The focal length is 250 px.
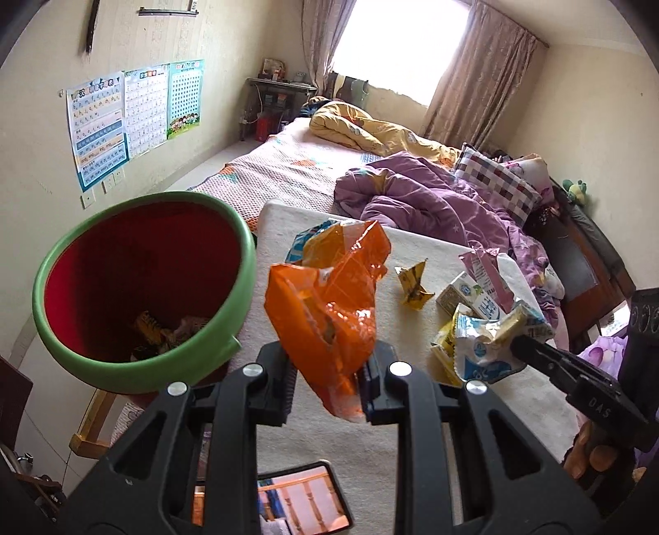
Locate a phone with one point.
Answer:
(300, 506)

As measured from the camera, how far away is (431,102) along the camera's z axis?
2191mm

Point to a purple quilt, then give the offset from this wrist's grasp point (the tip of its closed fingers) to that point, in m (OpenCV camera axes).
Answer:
[424,197], offset (0.354, -0.259, 0.740)

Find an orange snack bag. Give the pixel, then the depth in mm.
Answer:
(329,304), 84 mm

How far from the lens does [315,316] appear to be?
7.8 cm

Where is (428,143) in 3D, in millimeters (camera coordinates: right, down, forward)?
(786, -905, 1739)

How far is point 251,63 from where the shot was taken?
1.956m

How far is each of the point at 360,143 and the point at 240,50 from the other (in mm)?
1543

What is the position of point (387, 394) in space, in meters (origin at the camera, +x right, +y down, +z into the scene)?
(0.019, 0.044, 0.072)

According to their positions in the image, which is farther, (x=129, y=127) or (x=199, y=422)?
(x=129, y=127)

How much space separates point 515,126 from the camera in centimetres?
205.2

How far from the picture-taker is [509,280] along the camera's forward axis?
0.420 metres

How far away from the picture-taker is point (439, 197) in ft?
2.798

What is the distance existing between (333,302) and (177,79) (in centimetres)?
197.8

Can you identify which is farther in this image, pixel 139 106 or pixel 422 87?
pixel 422 87

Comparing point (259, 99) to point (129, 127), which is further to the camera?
point (259, 99)

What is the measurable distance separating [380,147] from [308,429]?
5.927 feet

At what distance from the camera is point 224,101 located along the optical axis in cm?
191.3

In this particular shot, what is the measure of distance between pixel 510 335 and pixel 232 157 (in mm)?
2539

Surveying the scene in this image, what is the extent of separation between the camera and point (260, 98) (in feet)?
7.727
